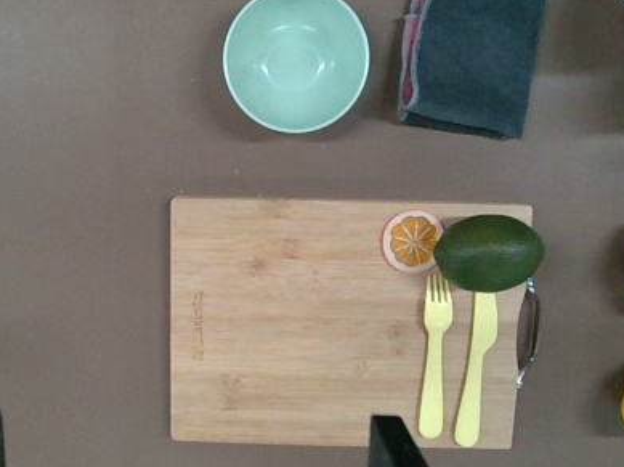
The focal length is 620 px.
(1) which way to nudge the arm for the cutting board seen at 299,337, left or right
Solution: Pretty sure it's right.
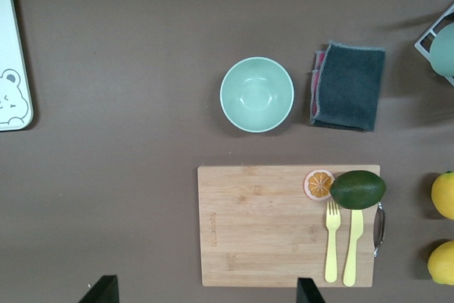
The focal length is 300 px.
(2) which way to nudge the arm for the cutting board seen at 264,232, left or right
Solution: Pretty sure it's right.
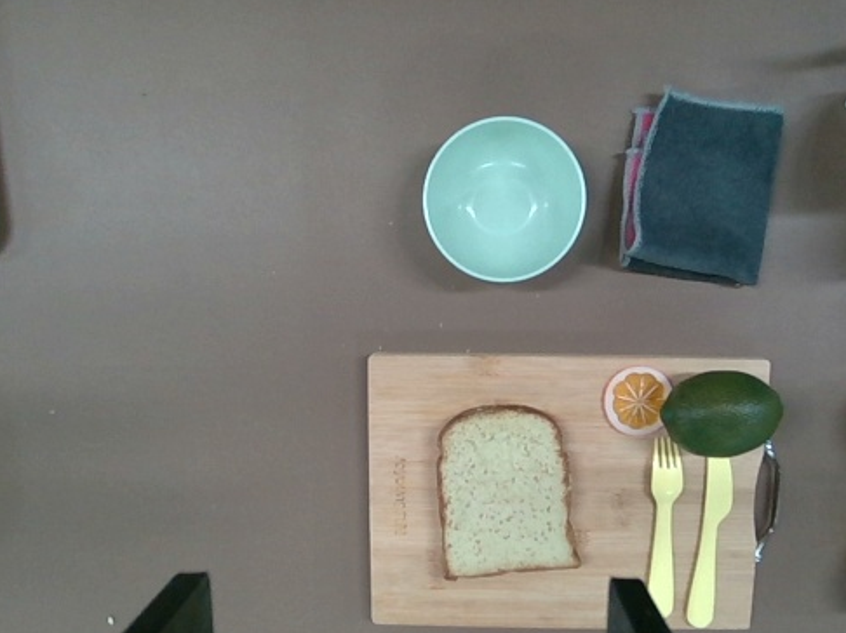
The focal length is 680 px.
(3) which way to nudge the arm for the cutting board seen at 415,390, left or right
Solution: Pretty sure it's left.
